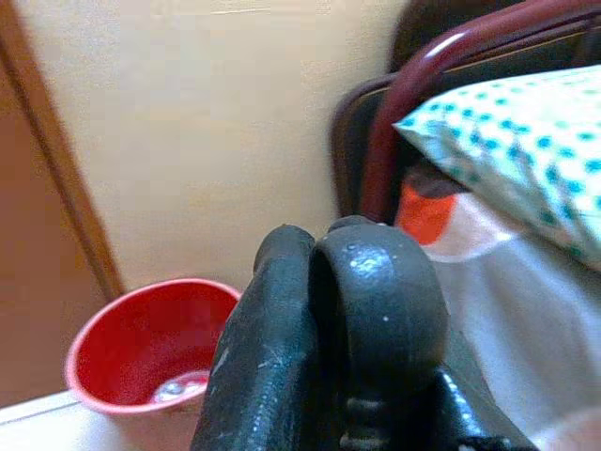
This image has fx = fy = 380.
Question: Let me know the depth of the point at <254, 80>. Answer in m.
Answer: approx. 0.570 metres

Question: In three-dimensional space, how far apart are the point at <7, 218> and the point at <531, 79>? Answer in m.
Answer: approx. 0.777 metres

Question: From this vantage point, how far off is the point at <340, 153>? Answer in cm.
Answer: approx. 63.4 centimetres

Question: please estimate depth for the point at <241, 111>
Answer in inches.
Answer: approx. 23.3 inches

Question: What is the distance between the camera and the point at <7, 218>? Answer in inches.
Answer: approx. 22.9 inches

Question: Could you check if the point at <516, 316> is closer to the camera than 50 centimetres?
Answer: yep

